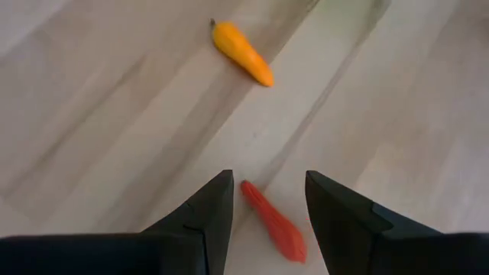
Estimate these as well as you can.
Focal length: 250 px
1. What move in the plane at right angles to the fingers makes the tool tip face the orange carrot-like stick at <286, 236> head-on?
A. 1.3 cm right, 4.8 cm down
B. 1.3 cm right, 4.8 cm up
A.
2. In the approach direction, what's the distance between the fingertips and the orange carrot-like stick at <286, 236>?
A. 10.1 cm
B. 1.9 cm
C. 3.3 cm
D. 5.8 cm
B.
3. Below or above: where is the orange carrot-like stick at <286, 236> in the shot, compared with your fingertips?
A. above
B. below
B.
